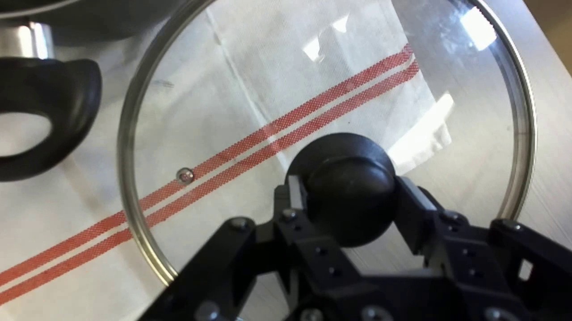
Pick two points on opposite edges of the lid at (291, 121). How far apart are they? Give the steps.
True size ≈ 24.1 cm
Edge pixels: (118, 153), (527, 79)
Size in the image = √((527 − 118)² + (153 − 79)²) = 416 px
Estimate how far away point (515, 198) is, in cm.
19.9
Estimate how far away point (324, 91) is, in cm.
26.5
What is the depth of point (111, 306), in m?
0.275
